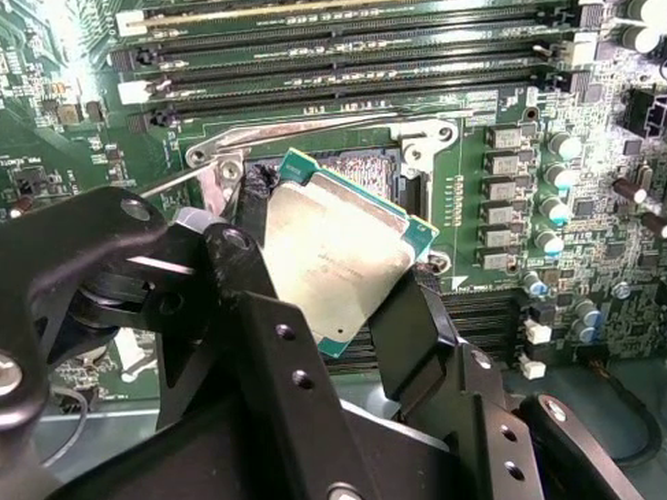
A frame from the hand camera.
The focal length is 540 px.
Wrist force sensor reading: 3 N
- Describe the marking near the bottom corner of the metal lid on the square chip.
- There is a small dark dot near that corner of the lid.
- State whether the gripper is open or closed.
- The gripper is partly closed, with its fingers on either side of a processor.
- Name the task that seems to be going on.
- Installing or removing a computer processor
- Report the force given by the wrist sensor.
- 3 N
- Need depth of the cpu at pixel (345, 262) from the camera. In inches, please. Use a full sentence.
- Looking through the camera, the cpu at pixel (345, 262) is about 5.7 in away.
